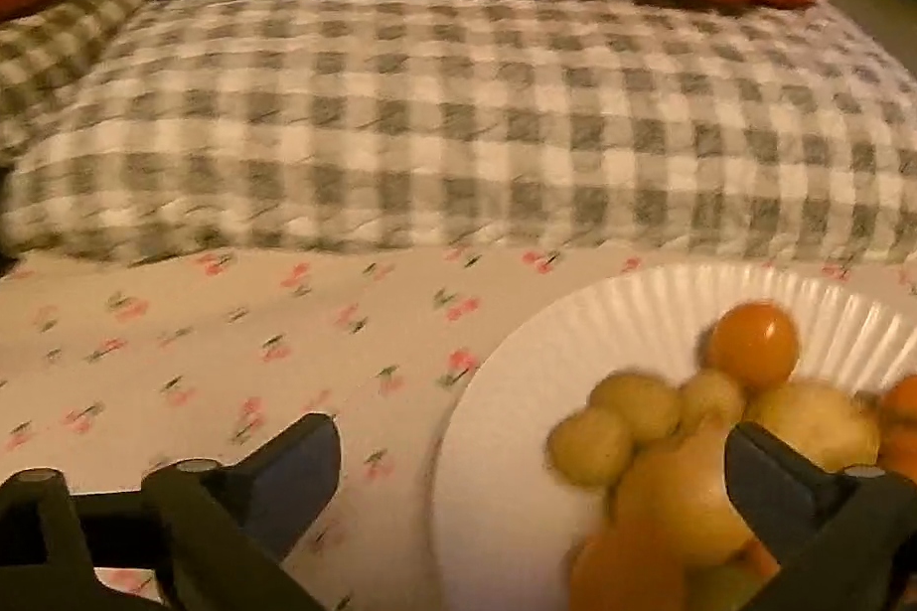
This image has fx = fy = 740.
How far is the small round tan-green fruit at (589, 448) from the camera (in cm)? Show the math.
True size ≈ 2.6 cm
Edges: (567, 479), (616, 414)
Apparent size = √((616 − 567)² + (479 − 414)²) = 81 px
Distance from the camera = focal length × true size ÷ apparent size = 740 × 2.6 ÷ 81 = 23.8 cm
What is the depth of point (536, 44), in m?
0.372
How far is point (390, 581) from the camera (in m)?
0.221
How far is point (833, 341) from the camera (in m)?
0.272
